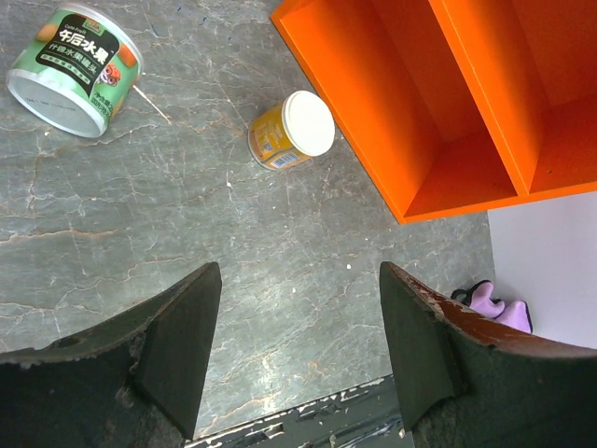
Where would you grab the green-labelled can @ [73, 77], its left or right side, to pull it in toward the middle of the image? right
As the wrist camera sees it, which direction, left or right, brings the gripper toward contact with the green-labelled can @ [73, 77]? left
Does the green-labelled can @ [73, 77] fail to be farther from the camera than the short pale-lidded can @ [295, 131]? yes
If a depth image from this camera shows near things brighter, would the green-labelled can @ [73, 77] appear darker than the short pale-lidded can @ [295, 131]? no
